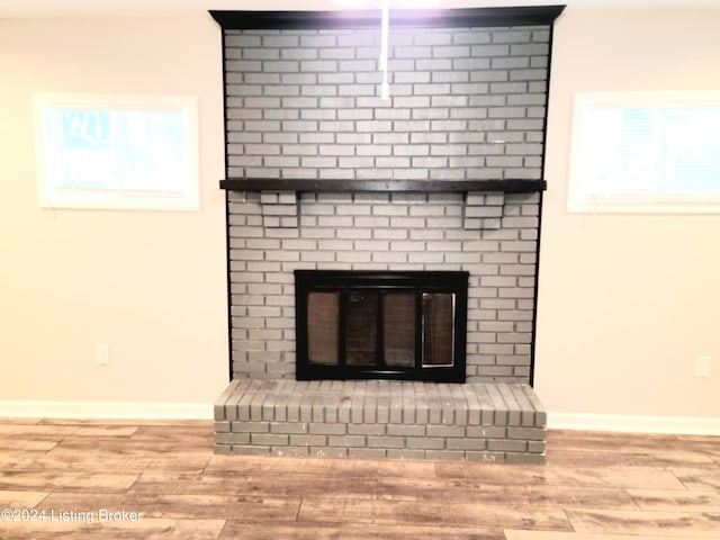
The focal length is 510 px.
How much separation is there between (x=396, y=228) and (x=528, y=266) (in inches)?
31.2

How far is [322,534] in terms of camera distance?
2080 millimetres

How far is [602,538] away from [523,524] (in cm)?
31

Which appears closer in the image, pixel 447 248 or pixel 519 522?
pixel 519 522

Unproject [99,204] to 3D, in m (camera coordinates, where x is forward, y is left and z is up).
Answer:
(3.01, 1.54, 0.39)

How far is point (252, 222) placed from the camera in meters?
2.98

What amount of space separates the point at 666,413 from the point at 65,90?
3.97 meters

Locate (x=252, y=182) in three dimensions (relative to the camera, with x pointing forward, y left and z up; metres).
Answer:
(2.80, 0.59, 0.48)

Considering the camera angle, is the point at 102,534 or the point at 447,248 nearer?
the point at 102,534

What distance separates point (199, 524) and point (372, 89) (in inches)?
91.6

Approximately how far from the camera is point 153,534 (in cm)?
208

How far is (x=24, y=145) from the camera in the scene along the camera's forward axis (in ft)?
9.80

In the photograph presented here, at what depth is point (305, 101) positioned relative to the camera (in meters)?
2.88

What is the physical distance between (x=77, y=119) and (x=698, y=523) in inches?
149

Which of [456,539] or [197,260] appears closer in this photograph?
[456,539]

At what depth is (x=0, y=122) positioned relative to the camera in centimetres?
297

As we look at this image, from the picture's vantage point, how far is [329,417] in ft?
8.82

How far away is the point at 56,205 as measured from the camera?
3014 mm

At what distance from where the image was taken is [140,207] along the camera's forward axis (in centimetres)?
300

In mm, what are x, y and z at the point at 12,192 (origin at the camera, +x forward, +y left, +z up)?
(3021, 2061, 458)

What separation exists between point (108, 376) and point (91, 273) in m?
0.64
